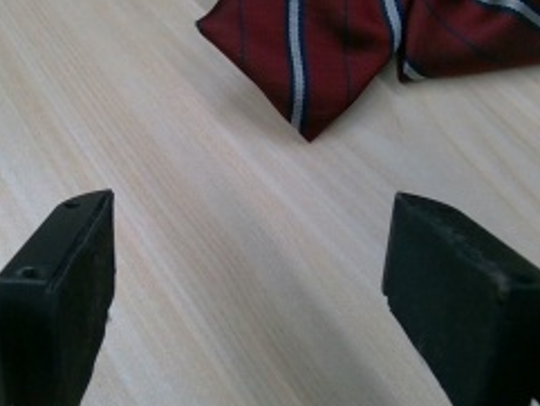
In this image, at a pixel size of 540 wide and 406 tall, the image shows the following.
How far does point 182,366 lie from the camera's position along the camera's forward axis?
0.534 ft

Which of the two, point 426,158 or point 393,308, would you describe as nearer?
point 393,308

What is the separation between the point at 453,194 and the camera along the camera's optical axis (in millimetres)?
184

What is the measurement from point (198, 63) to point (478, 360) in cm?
15.9

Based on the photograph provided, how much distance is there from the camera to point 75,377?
0.07 m

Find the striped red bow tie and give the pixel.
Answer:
[413,5]

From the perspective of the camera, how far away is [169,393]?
0.525 ft

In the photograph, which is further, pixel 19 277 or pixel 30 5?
pixel 30 5

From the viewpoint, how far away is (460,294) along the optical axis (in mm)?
81

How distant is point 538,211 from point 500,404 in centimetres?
12.3

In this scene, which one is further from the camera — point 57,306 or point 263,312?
point 263,312

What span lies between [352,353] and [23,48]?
0.603 ft

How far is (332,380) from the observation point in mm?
163

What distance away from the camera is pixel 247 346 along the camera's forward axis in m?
0.17

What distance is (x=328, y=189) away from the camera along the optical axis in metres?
0.18

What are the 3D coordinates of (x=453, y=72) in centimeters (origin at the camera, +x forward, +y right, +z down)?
(19.3, 6.8, -4.9)

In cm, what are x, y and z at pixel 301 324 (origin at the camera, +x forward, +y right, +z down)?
(16.8, 1.0, 4.1)

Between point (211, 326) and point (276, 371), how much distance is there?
26 mm
